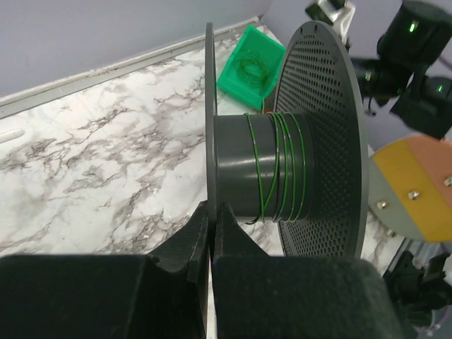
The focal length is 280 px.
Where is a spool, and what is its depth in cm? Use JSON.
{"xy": [318, 99], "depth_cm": 16.3}
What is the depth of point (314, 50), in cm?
16.8
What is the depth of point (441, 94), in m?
0.350
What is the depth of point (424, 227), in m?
0.593
